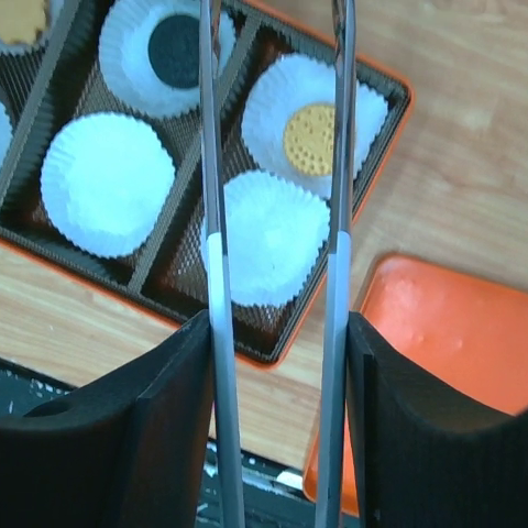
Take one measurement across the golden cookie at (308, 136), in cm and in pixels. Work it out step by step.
Physical size ~ 4.6 cm
Edge pixels: (308, 106), (308, 175)
Size in the image = 175 - 106 = 69 px
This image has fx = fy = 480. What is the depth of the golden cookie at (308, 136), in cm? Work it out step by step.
Depth = focal length * physical size / size in the image = 480 * 4.6 / 69 = 32.0 cm
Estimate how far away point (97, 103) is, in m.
0.321
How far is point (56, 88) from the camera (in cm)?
29.8
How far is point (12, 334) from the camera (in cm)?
36.5
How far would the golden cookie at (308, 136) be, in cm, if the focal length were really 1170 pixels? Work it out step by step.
Depth = focal length * physical size / size in the image = 1170 * 4.6 / 69 = 78.0 cm
